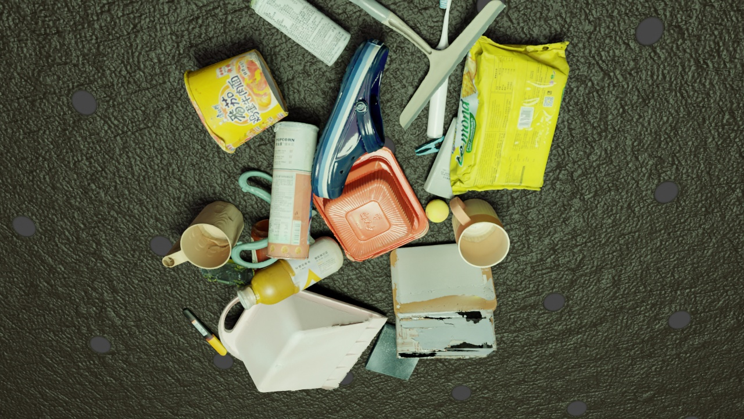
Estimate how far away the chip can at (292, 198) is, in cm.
85.7
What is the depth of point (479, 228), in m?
0.860
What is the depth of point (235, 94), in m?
0.758
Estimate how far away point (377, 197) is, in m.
0.873
